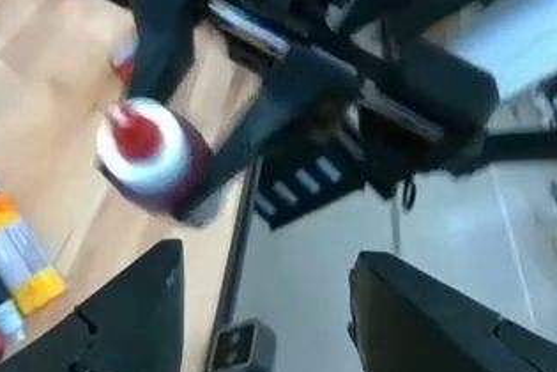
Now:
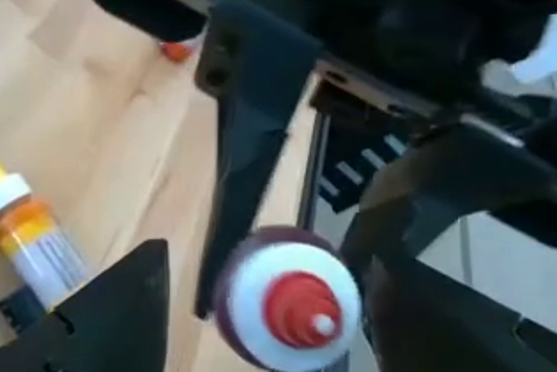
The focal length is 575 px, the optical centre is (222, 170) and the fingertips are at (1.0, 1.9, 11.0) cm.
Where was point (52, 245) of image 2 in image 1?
[18, 234]
